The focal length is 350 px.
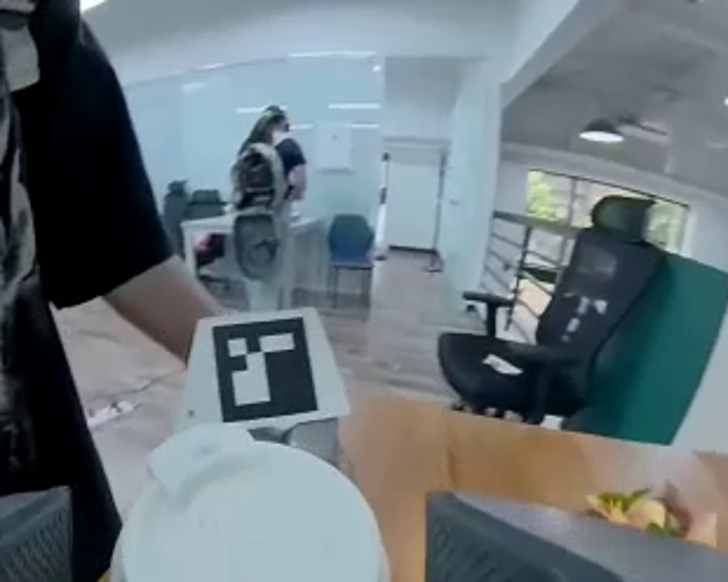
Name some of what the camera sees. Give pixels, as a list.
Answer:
- lid [250, 571]

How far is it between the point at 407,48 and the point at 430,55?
223mm

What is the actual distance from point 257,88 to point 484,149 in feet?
7.354

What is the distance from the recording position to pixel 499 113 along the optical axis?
10.730ft

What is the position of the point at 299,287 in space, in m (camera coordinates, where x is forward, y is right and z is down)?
(3.634, -0.650, -0.040)

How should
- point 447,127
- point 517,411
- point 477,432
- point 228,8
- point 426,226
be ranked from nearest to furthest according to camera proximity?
point 477,432, point 517,411, point 228,8, point 447,127, point 426,226

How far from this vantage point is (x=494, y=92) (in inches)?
127.08

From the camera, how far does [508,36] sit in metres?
3.031

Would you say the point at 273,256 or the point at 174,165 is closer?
the point at 273,256

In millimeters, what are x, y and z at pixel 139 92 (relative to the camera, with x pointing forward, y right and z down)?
(3071, -2245, -2259)

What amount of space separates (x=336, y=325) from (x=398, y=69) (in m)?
2.690

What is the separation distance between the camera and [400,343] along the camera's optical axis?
8.897 feet

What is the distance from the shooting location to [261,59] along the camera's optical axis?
10.324 feet

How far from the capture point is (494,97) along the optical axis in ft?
10.616

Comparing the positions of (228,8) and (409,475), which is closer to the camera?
(409,475)

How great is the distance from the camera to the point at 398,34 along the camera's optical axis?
3.107 meters

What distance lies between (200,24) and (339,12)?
1.353 metres

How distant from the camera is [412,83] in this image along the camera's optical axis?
3.897m
